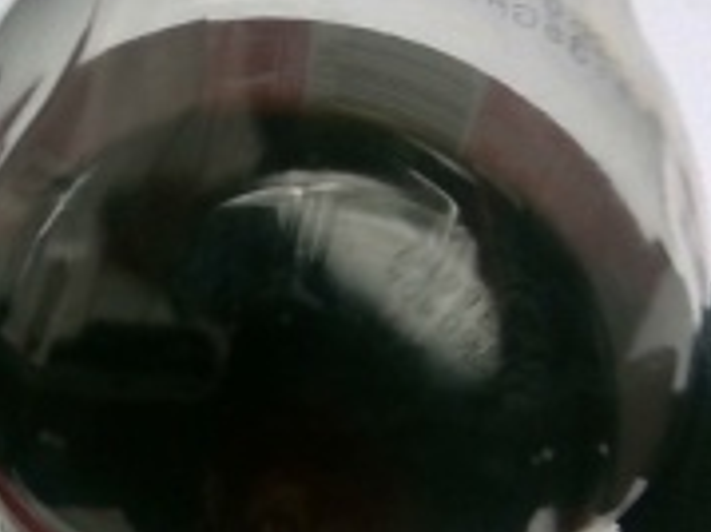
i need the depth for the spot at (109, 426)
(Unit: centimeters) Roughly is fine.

Maybe 7 cm.

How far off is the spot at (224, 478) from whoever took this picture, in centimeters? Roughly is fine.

7 cm, roughly.

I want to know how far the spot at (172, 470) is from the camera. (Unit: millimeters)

Roughly 69 mm from the viewpoint.

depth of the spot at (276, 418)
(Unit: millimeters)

70 mm.

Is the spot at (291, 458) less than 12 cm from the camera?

Yes

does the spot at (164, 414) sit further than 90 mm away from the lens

No

